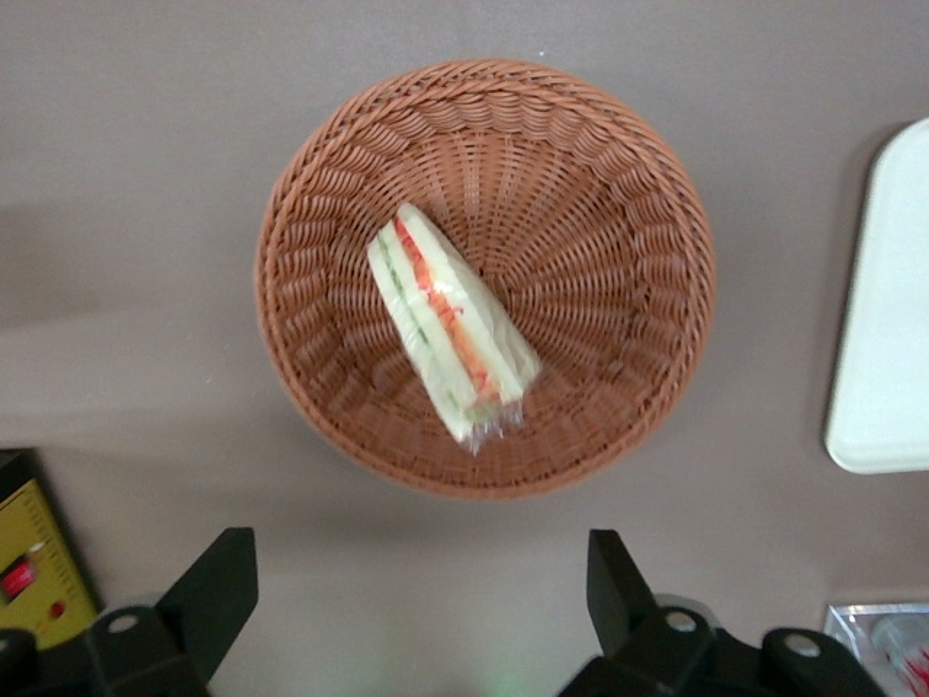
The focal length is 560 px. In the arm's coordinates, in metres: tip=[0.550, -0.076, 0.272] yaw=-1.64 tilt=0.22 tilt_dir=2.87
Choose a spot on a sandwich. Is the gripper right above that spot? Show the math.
Sandwich: at (450, 327)
Spot straight below the gripper: (457, 340)
Gap right in the image: about -0.004 m
Gap up in the image: about 0.006 m
Image right, in the arm's axes = (cos(yaw), sin(yaw)) = (cos(-1.64), sin(-1.64)) = (-0.069, -0.998)
Image up, in the arm's axes = (-sin(yaw), cos(yaw)) = (0.998, -0.069)
Move = gap right * image right + gap up * image up = -0.004 * (-0.069, -0.998) + 0.006 * (0.998, -0.069) = (0.006, 0.004) m
Goal = tip + move = (0.550, -0.076) + (0.006, 0.004) = (0.556, -0.072) m
Length of the move = sqrt(0.006^2 + 0.004^2) = 0.007 m
Lined up (within 0.02 m)? 0.007 < 0.02, so yes
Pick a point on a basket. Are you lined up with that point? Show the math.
Basket: at (623, 218)
Spot straight below the gripper: (457, 340)
Gap right in the image: about 0.106 m
Gap up in the image: about 0.054 m
Image right, in the arm's axes = (cos(yaw), sin(yaw)) = (cos(-1.64), sin(-1.64)) = (-0.069, -0.998)
Image up, in the arm's axes = (-sin(yaw), cos(yaw)) = (0.998, -0.069)
Move = gap right * image right + gap up * image up = 0.106 * (-0.069, -0.998) + 0.054 * (0.998, -0.069) = (0.047, -0.110) m
Goal = tip + move = (0.550, -0.076) + (0.047, -0.110) = (0.597, -0.186) m
Length of the move = sqrt(0.047^2 + (-0.110)^2) = 0.120 m
Lined up (within 0.02 m)? 0.120 >= 0.02, so no
